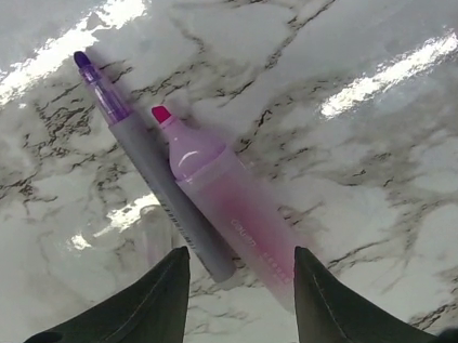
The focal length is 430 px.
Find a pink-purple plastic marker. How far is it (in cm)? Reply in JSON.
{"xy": [210, 174], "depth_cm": 15.1}
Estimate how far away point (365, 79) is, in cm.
14.9
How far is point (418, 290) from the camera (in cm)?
19.1
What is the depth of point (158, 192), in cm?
15.8
